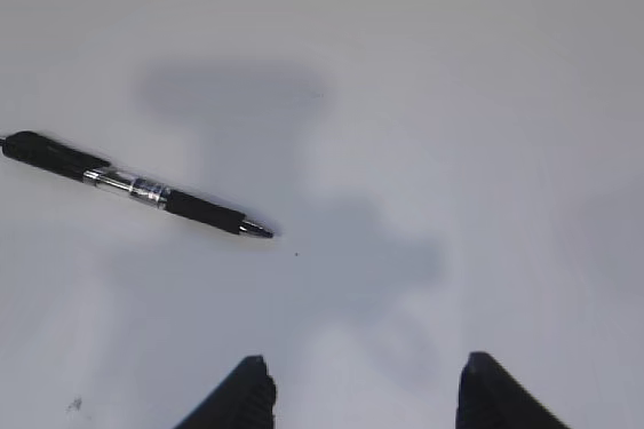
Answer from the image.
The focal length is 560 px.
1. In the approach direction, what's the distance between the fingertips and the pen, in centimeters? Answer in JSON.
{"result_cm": 18.2}
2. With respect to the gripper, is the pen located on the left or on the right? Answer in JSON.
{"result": "left"}
